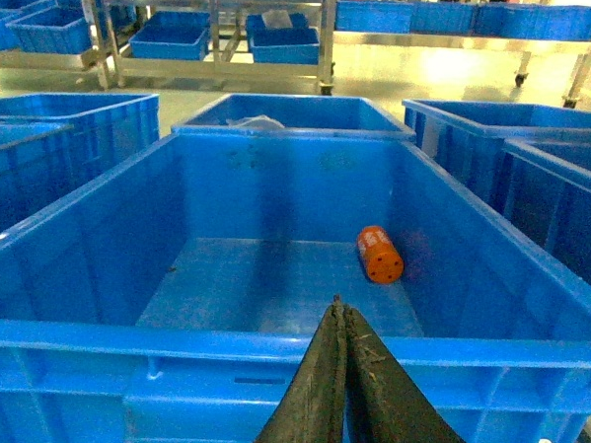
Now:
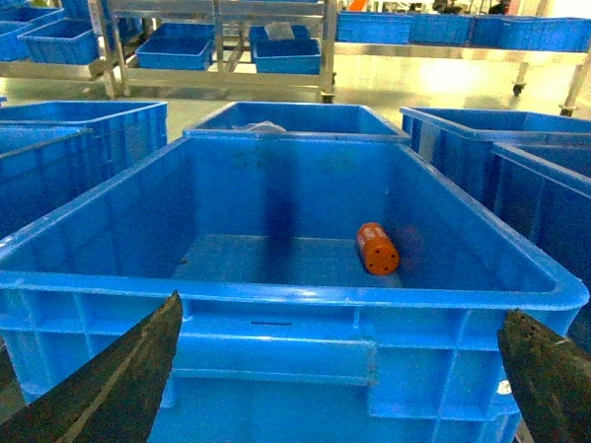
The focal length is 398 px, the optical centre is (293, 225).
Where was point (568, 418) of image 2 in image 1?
on the gripper
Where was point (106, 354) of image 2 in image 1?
on the gripper
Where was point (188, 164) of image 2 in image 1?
[177, 163]
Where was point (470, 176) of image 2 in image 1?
[478, 174]
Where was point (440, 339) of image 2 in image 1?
[467, 399]
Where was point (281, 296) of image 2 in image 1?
[271, 351]
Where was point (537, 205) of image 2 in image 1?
[554, 210]
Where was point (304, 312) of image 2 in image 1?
hidden
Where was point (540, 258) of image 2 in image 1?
[581, 289]
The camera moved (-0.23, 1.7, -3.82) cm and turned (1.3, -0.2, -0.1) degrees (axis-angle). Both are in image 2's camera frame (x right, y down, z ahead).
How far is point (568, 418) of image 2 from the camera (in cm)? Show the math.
Same point in image 1: it moves with the camera, so can't triangulate
Depth ≈ 7.6 cm
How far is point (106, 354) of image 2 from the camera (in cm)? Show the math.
Same point in image 1: it moves with the camera, so can't triangulate
Depth ≈ 7.9 cm
